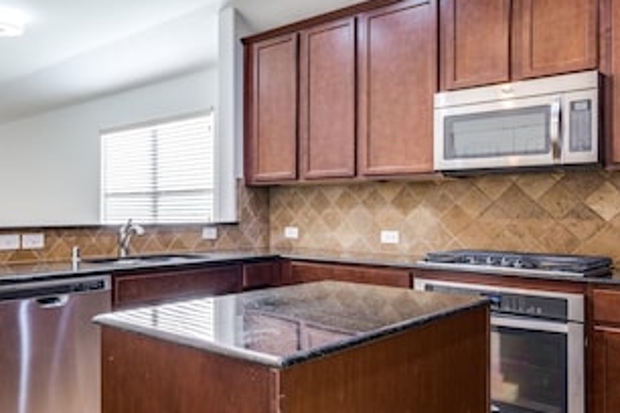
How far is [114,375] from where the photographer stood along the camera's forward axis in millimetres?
1455

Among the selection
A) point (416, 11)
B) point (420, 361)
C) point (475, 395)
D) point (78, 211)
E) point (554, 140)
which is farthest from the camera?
point (78, 211)

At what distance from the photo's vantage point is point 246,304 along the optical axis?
167 cm

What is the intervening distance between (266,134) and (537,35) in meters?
1.82

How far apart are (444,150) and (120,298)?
1899mm

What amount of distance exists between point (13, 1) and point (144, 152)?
82.9 inches

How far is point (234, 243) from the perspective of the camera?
4175 millimetres

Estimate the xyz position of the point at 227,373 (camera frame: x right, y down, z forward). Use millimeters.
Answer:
(-174, 344, 1204)

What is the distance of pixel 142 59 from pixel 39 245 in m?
2.55

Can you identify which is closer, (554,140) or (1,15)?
(554,140)

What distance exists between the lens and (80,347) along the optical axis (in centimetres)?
262

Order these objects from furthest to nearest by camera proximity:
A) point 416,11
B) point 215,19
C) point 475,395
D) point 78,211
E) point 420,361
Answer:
point 78,211
point 215,19
point 416,11
point 475,395
point 420,361

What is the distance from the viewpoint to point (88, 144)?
6.26 m

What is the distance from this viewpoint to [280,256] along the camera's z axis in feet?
12.5

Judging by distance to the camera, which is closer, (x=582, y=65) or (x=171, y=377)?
(x=171, y=377)

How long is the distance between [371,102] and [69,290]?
213 centimetres

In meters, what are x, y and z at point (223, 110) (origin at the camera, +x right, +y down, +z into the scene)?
(-0.66, -0.72, 4.39)

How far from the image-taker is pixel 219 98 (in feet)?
14.4

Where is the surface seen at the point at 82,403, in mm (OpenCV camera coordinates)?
(-1072, 928, 2635)

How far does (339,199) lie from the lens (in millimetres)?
4226

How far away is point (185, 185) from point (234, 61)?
4.96ft

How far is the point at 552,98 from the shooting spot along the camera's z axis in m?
3.06
